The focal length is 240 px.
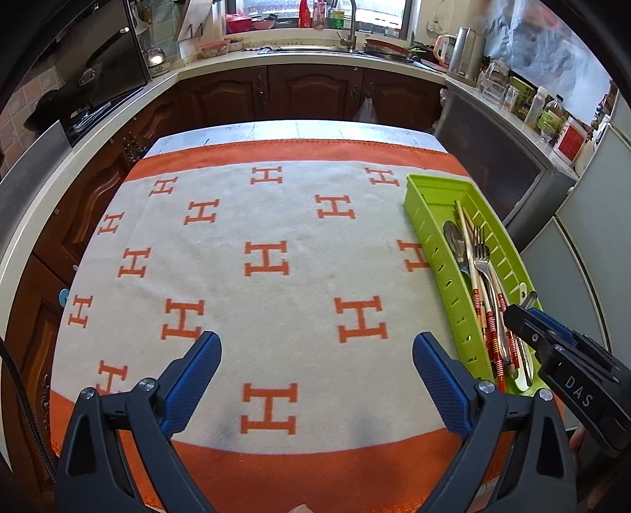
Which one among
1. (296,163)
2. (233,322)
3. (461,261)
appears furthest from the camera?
(296,163)

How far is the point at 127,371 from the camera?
0.175m

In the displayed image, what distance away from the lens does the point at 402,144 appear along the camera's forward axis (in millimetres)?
426

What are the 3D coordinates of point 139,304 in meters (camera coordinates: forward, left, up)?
(0.215, 0.192, -0.040)

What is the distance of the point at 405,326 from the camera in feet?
0.718

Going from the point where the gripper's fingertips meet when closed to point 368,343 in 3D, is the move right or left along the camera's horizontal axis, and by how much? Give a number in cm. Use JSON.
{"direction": "right", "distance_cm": 5.0}

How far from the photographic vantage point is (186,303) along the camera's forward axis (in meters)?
0.221

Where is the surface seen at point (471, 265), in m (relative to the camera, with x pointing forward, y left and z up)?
(0.235, -0.180, 0.003)

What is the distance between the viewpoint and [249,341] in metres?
0.206

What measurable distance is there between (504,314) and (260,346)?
0.206 metres

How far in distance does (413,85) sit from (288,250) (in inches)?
38.09

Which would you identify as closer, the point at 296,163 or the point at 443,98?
the point at 296,163

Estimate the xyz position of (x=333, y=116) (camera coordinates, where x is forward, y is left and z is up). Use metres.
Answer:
(0.853, -0.080, 0.622)

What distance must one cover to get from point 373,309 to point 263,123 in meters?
0.444

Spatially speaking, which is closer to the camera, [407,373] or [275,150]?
[407,373]

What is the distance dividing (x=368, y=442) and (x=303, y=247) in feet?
0.671

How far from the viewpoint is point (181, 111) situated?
707mm

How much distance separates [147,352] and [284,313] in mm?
148

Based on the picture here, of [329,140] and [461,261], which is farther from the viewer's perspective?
[329,140]

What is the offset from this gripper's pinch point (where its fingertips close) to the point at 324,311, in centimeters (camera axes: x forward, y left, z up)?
(9.5, -1.0, -0.6)

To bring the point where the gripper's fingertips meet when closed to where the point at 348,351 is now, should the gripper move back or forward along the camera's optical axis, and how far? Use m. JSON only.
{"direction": "forward", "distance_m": 0.074}

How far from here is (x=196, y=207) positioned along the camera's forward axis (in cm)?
29.5

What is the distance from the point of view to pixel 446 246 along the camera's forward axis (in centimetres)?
21.5

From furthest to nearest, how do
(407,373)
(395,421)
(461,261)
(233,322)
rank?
(461,261), (233,322), (407,373), (395,421)

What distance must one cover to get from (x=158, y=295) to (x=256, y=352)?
0.419 feet

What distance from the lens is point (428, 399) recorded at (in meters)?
0.179

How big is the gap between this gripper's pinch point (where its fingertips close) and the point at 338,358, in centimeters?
8.6
